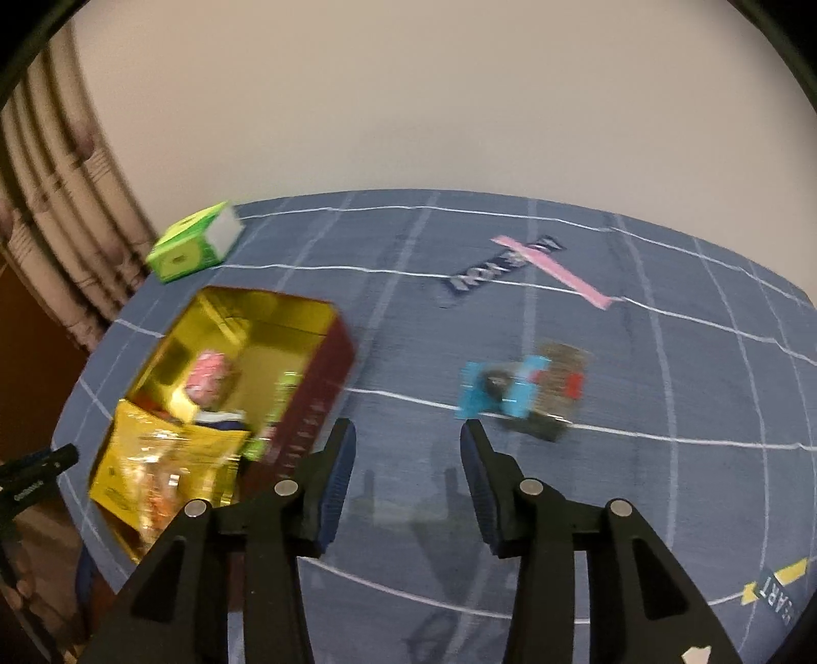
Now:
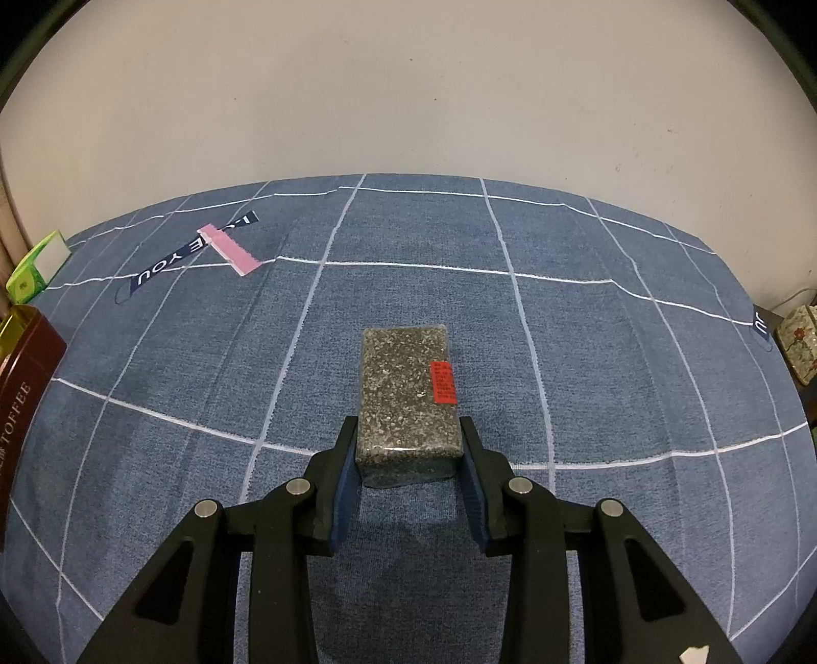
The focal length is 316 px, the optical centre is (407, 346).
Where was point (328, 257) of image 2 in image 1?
[654, 304]
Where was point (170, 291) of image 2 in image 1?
[534, 309]
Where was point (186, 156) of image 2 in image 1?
[431, 149]
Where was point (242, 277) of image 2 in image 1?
[604, 311]
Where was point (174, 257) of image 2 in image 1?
[492, 267]
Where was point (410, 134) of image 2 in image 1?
[655, 191]
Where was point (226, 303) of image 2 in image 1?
[607, 334]
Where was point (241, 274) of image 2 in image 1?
[601, 307]
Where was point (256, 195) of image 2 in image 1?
[533, 214]
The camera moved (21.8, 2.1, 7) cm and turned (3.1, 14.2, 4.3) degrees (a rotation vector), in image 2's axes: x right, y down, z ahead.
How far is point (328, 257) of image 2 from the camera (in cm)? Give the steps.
In image 1: (654, 304)
Lens distortion: too large to triangulate
Depth ≈ 20.6 cm
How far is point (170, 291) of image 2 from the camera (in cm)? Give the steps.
In image 1: (534, 309)
Lens distortion: too large to triangulate
Depth ≈ 19.0 cm
